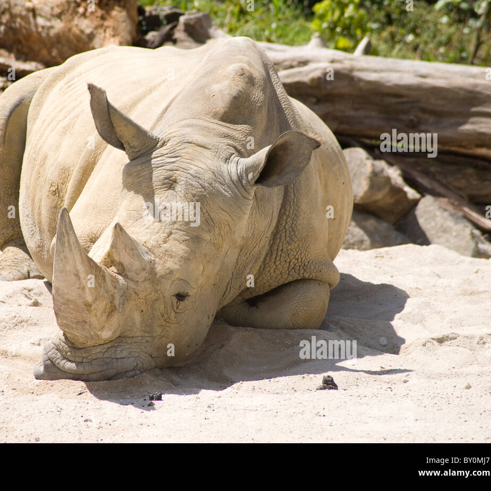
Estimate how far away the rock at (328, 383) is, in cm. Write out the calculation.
Opposite edges: (316, 388), (338, 388)
Real size ≈ 10.0 cm
Size in the image = 338 - 316 = 22 px
Focal length ≈ 740 px
Depth = focal length × real size / size in the image = 740 × 10.0 / 22 = 336.4 cm
